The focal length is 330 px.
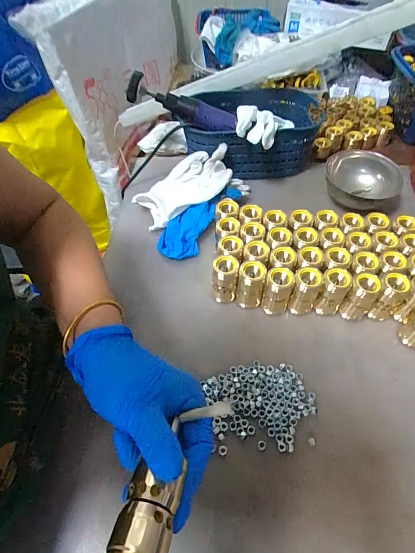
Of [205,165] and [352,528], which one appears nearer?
[352,528]

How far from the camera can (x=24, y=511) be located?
312 millimetres

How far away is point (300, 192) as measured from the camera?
0.537 m

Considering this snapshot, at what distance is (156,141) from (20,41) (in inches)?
12.56

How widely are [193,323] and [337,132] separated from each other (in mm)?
451

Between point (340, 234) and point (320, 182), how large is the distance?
0.128m

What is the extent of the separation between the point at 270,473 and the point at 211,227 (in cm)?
31.6

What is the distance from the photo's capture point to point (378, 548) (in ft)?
0.924

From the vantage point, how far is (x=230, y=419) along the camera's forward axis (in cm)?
34.0

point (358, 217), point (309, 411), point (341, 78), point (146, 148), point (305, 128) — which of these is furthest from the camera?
point (341, 78)

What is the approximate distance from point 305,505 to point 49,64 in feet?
2.671

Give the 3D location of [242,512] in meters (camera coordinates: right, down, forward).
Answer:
(0.030, 0.204, 0.293)

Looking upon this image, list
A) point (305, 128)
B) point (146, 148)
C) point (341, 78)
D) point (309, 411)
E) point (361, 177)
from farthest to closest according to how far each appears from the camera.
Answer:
point (341, 78) > point (146, 148) > point (305, 128) > point (361, 177) > point (309, 411)

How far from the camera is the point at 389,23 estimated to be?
0.462 meters

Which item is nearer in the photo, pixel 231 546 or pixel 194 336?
pixel 231 546

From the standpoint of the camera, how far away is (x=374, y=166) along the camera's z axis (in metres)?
0.487

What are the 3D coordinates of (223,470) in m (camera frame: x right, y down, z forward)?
(0.015, 0.180, 0.312)

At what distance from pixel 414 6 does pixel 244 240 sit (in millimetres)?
383

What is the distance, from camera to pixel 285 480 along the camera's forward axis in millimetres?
310

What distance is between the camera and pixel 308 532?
0.287 metres

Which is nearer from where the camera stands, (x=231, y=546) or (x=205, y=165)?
(x=231, y=546)

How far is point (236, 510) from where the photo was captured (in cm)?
29.3

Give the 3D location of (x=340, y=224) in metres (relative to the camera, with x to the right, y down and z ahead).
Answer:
(0.174, -0.068, 0.432)
